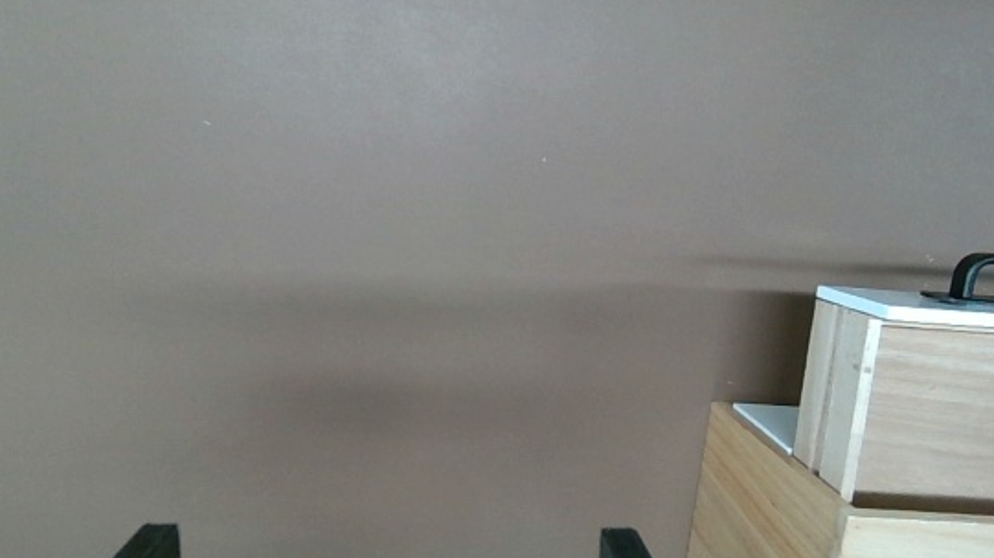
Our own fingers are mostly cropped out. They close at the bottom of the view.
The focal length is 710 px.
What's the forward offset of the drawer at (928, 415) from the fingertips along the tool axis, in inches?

11.6 inches

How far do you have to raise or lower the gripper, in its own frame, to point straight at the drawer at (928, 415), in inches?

down: 2.2 inches

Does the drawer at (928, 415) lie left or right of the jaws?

right

